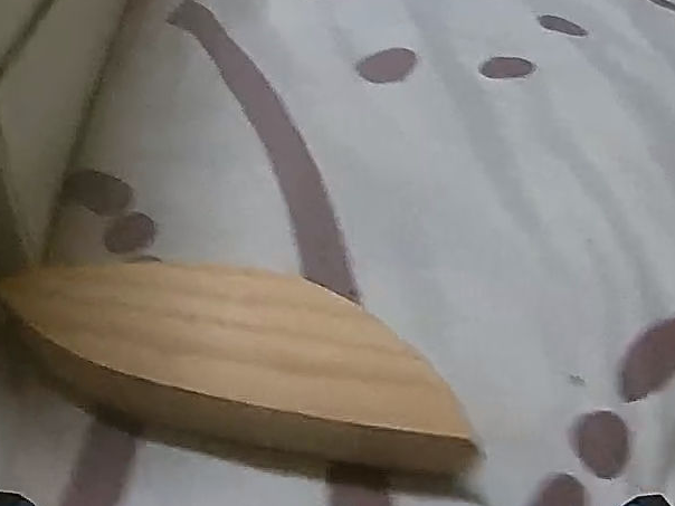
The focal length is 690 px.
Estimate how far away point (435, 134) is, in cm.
18.6
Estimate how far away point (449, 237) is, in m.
0.159
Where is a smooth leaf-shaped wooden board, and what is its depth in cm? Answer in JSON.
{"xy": [247, 356], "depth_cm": 12.1}
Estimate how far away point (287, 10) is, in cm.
23.5
